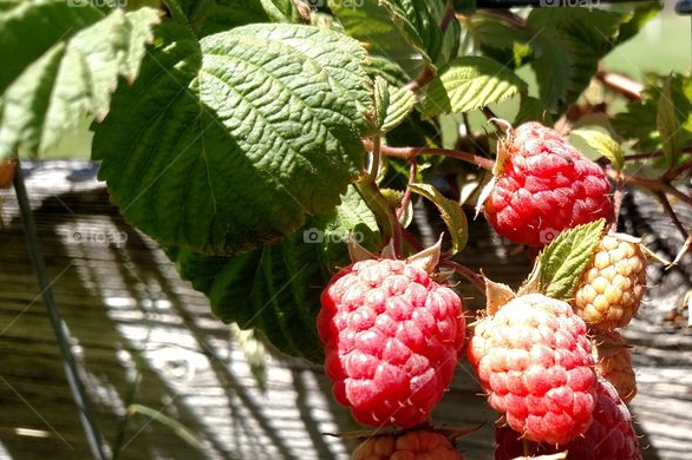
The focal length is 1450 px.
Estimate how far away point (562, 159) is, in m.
0.22
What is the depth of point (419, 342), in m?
0.20
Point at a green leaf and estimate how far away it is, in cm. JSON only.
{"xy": [235, 135], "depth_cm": 20.4}
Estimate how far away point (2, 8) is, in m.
0.19
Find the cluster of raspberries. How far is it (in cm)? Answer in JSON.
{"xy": [513, 367], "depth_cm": 20.1}
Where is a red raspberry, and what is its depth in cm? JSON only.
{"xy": [390, 341], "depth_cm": 19.8}
